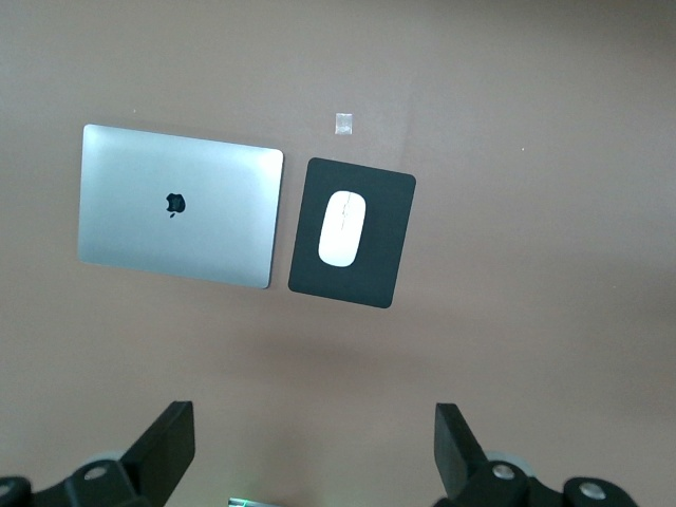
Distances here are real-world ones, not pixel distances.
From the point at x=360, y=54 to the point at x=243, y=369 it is 513 millimeters.
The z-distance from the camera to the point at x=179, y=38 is 590 millimeters.
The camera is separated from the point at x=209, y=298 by 644 millimeters.
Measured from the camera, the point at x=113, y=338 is 660 millimeters away.
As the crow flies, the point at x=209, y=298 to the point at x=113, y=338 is 176 millimeters.
